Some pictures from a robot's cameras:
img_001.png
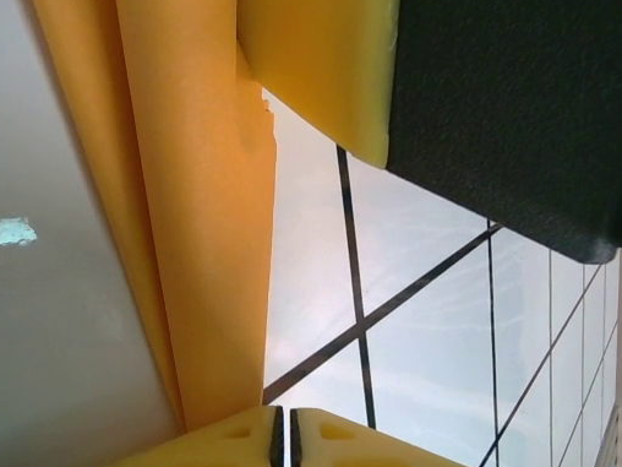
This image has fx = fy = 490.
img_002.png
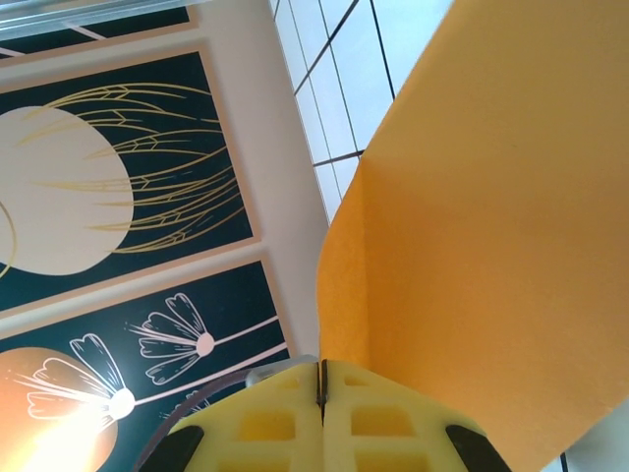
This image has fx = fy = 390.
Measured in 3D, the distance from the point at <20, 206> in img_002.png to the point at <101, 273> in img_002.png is 0.154 metres.
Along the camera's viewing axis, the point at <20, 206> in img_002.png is 0.584 metres out.
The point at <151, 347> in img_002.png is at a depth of 0.648 metres.
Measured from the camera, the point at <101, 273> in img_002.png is 0.619 metres away.
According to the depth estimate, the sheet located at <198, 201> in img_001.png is 0.077 metres from the camera.
